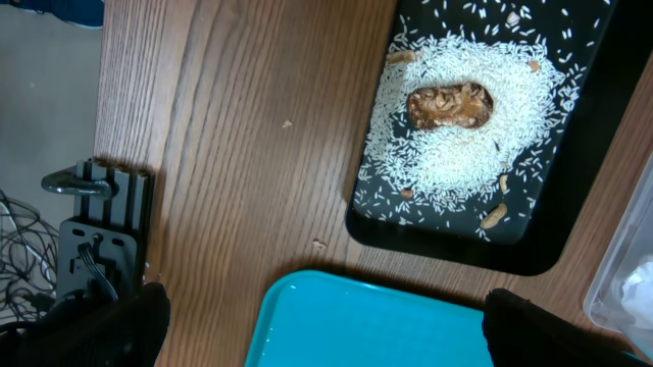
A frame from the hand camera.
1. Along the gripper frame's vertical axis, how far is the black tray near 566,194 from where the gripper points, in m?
Go 0.062m down.
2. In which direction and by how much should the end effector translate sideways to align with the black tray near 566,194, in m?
0.210m to the right, roughly.
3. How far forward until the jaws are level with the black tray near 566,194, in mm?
About 185mm along the axis.
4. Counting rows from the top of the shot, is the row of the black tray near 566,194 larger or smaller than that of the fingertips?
The row number is smaller for the black tray near 566,194.
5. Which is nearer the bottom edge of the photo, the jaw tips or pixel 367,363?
Pixel 367,363 is closer to the bottom edge than the jaw tips.
